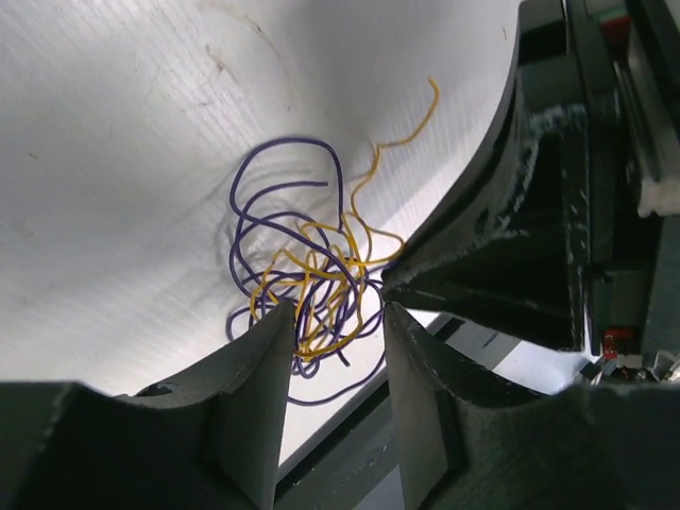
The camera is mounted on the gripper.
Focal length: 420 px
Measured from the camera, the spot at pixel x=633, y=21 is eighty-seven millimetres away.
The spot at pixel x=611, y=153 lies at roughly eighty-one millimetres from the camera.
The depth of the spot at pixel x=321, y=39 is one hundred forty-four millimetres.
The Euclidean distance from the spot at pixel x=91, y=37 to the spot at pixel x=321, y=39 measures seventy-one millimetres.
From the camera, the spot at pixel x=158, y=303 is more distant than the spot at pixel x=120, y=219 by twenty-five millimetres.
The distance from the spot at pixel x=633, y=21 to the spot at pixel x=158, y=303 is one hundred sixty-five millimetres.
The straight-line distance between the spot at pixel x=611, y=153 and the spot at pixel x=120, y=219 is one hundred thirty-seven millimetres.
